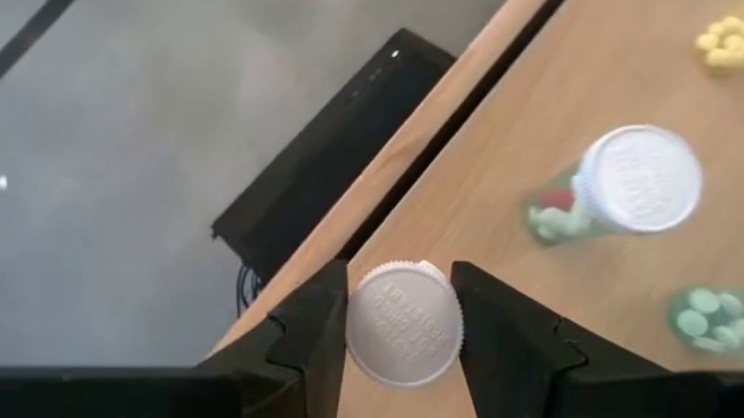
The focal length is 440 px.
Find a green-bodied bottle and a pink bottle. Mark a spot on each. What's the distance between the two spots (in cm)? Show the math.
Green-bodied bottle: at (614, 196), depth ≈ 10.1 cm
Pink bottle: at (403, 323), depth ≈ 9.2 cm
Difference in the image plane ≈ 5.6 cm
Depth difference = 10.1 - 9.2 = 0.9 cm
Total distance = √(difference in the image plane² + depth difference²) = √(5.6² + 0.9²) = 5.7 cm
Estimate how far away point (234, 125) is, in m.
1.184
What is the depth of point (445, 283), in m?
0.093
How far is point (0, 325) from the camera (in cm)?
115.0
